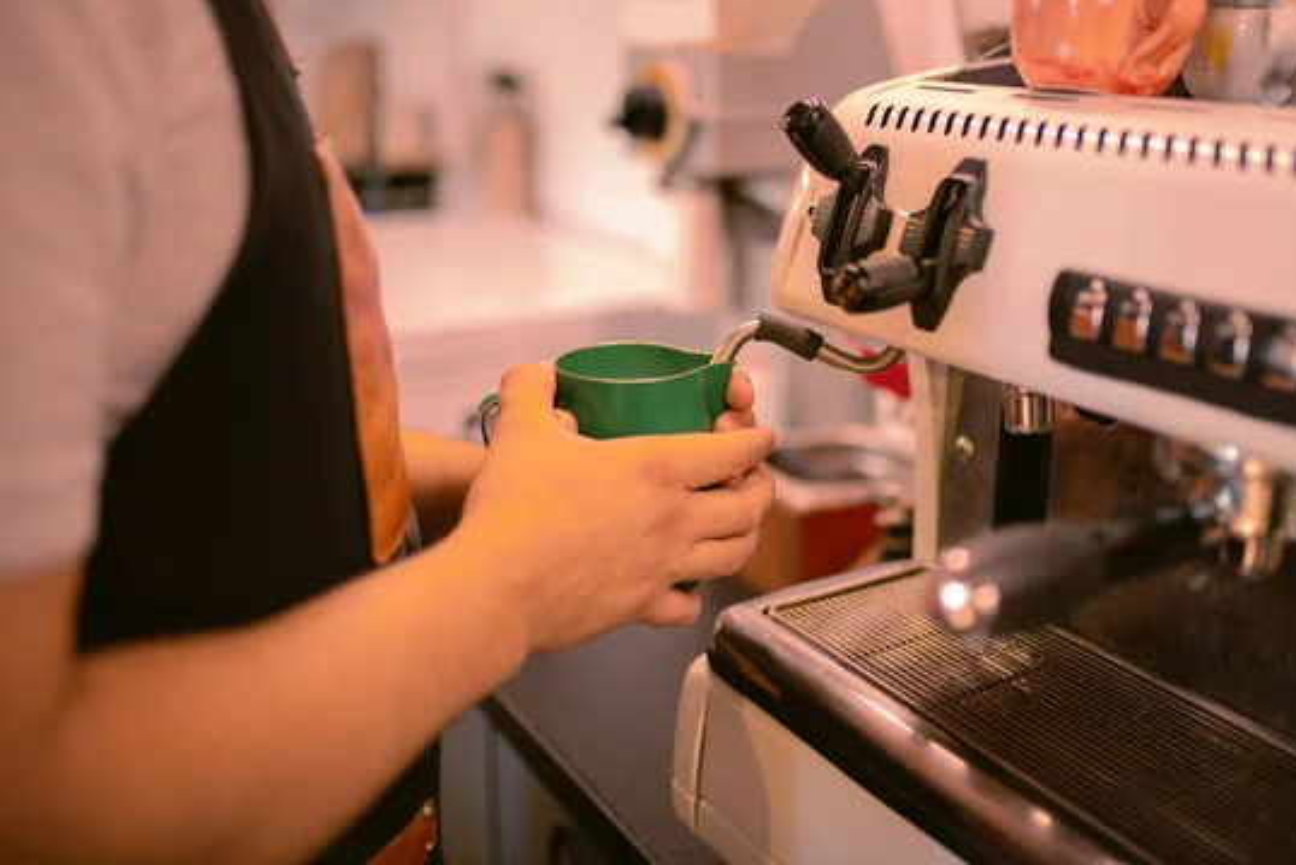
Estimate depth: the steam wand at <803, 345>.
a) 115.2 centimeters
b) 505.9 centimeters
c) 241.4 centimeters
a) 115.2 centimeters
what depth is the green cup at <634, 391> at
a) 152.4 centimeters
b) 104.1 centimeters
b) 104.1 centimeters
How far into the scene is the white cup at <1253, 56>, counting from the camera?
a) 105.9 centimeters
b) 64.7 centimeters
a) 105.9 centimeters
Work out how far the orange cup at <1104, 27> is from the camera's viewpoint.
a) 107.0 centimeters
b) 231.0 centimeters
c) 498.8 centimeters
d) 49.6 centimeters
a) 107.0 centimeters
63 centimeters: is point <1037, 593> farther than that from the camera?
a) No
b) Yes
b) Yes
